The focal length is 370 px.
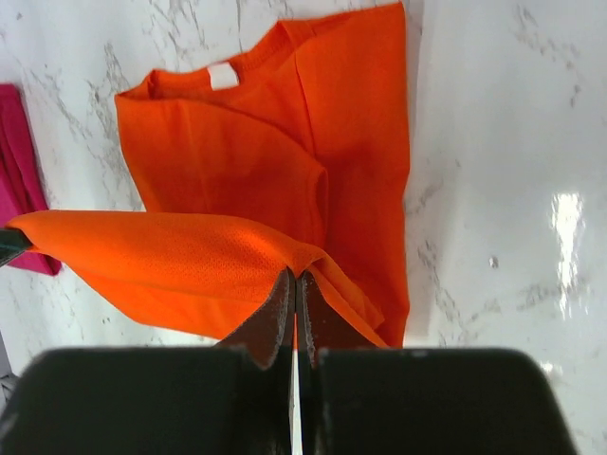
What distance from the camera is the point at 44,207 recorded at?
0.457 metres

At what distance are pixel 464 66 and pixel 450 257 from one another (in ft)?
0.363

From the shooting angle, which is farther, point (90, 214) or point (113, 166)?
point (113, 166)

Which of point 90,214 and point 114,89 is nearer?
point 90,214

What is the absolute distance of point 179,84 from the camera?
0.979ft

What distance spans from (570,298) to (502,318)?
0.124ft

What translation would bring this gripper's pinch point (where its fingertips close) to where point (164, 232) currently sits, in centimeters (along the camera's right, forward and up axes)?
(-6.6, 3.5, 1.9)

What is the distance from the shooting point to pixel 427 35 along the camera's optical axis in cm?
20.7

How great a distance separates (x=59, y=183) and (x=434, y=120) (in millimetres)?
425

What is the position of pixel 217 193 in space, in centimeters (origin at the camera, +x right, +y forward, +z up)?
(-6.7, 29.6, 2.8)

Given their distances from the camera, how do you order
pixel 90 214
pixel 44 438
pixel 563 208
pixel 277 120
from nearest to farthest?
pixel 44 438
pixel 563 208
pixel 90 214
pixel 277 120

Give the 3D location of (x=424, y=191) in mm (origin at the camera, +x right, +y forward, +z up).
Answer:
(76, 229, 23)

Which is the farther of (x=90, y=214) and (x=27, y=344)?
(x=27, y=344)

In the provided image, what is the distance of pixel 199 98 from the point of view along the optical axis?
11.46 inches

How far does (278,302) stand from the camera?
108mm

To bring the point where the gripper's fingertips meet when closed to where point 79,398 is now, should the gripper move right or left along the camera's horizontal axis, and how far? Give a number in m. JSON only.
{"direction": "left", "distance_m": 0.017}

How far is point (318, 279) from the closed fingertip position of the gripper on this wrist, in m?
0.011

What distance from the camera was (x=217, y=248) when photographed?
0.171 m

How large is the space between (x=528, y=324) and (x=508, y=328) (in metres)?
0.011

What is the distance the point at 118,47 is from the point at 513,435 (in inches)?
15.61

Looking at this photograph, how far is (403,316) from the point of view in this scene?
244mm

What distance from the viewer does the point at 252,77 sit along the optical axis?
264 millimetres

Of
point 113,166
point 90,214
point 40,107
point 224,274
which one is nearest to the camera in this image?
point 224,274

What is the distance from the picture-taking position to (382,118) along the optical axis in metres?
0.223

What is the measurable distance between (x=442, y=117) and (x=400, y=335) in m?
0.141

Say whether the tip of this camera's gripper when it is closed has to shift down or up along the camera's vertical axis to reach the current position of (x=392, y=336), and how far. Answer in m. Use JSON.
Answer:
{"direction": "down", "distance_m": 0.051}

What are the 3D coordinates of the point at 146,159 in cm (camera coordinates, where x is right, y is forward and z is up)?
(-13.6, 32.4, 6.0)
